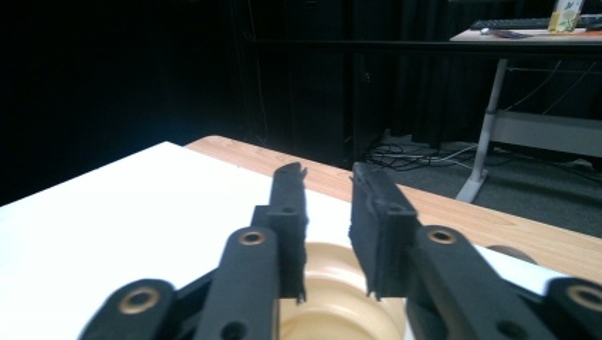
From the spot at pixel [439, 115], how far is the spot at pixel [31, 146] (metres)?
1.955 metres.

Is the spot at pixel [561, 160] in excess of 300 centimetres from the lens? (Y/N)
N.

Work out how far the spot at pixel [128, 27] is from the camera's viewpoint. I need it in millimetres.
1033 millimetres.

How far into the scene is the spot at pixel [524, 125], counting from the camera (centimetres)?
138.1 centimetres.

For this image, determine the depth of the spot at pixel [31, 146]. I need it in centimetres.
88.9 centimetres.

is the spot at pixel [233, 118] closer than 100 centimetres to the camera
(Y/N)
N.

